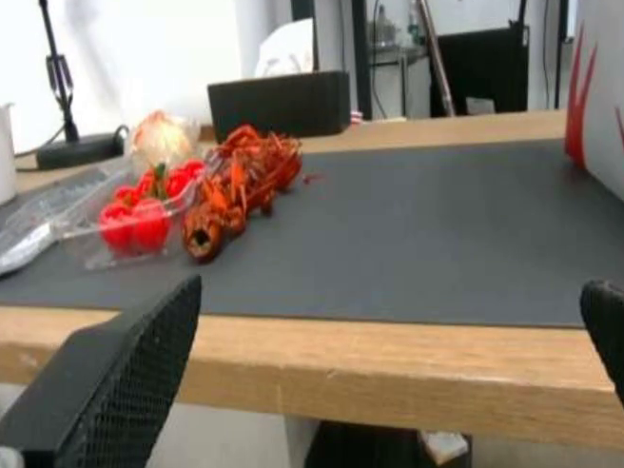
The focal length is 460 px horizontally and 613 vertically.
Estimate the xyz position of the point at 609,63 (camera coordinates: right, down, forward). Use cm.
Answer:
(20.4, -8.8, 30.5)

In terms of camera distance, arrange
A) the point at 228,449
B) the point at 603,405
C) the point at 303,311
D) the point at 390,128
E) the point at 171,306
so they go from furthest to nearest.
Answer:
the point at 228,449, the point at 390,128, the point at 303,311, the point at 603,405, the point at 171,306

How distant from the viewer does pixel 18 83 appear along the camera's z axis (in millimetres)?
1114

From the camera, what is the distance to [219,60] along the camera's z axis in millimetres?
894

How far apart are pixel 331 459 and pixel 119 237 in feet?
3.30

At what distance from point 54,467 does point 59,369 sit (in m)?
0.02

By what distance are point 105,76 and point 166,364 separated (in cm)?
104.7

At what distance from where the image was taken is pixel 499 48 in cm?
252.4

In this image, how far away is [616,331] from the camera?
0.10 m

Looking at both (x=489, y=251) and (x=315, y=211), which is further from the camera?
(x=315, y=211)

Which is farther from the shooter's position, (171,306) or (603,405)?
(603,405)

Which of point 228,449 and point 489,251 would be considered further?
point 228,449

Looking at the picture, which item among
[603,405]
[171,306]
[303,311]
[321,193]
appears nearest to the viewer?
[171,306]

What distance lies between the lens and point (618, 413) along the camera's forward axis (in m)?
0.16

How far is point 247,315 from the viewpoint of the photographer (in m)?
0.26

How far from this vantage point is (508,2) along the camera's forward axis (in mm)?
2537

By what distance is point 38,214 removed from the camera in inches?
19.56

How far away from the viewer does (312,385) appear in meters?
0.21

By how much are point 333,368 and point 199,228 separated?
0.16 meters

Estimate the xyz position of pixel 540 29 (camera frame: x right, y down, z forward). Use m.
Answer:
(1.228, -0.820, 2.429)

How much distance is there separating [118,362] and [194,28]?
0.88 metres

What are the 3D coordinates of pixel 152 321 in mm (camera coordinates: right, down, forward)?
(-33, 14, 98)

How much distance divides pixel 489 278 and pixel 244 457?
1.05m
